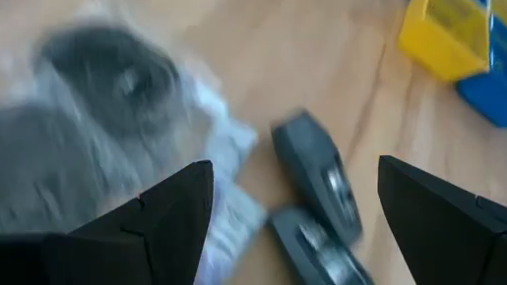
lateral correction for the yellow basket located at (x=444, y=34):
Right 20.4 centimetres.
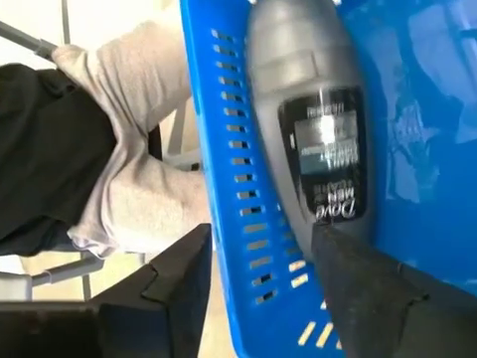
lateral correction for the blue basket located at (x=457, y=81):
Right 7.4 centimetres.
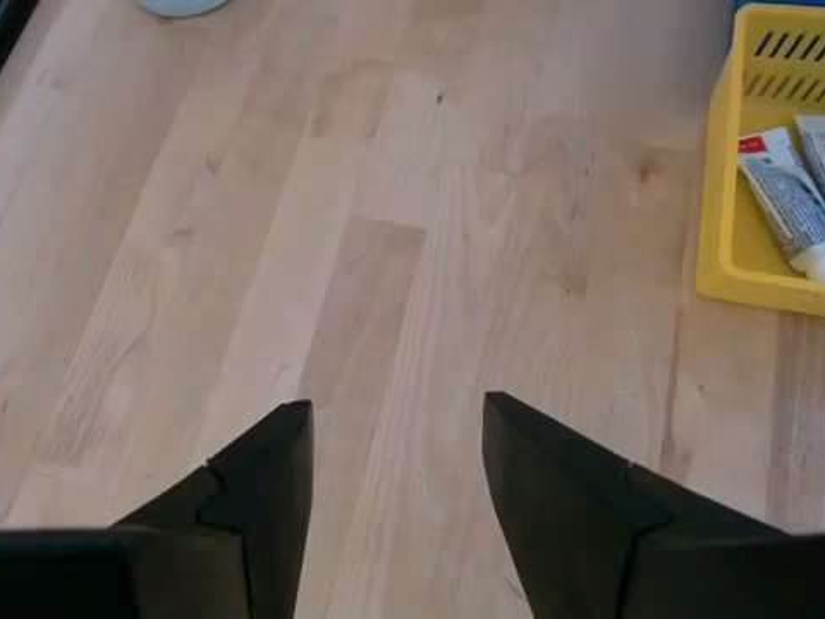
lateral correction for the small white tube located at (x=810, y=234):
Right 21.9 centimetres.
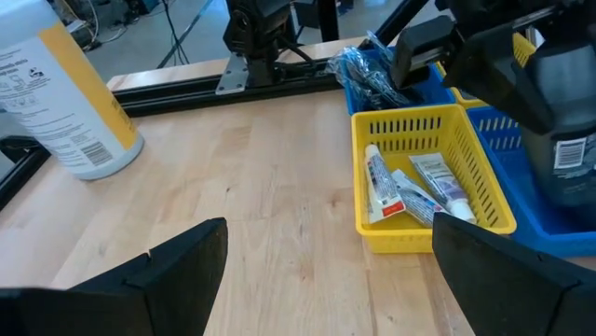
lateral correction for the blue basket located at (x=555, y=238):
Right 16.1 centimetres.
